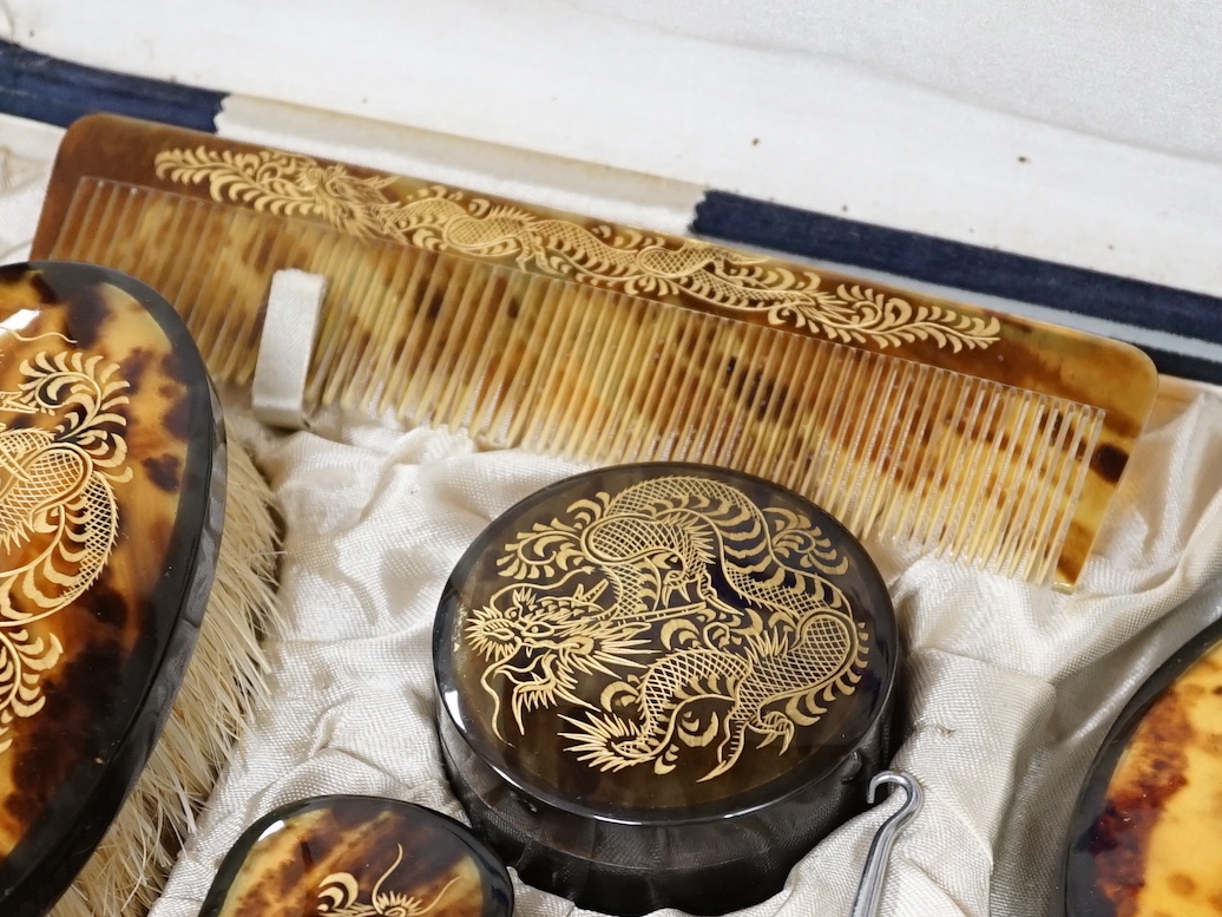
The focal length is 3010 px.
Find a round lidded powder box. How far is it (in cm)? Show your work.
Position in the image: (664, 685)
Endpoints: (441, 748), (887, 616)
Size in the image = sqrt((887 - 441)^2 + (748 - 616)^2) = 465 px
True size ≈ 7.2 cm
Depth = focal length * true size / size in the image = 3010 * 7.2 / 465 = 46.6 cm
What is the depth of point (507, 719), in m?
0.459
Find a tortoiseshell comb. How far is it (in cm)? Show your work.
Position in the image: (624, 340)
Endpoints: (51, 197), (1117, 467)
Size in the image = sqrt((1117 - 51)^2 + (467 - 197)^2) = 1100 px
True size ≈ 18.8 cm
Depth = focal length * true size / size in the image = 3010 * 18.8 / 1100 = 51.4 cm
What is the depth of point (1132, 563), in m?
0.509
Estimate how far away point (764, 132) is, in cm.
56.5
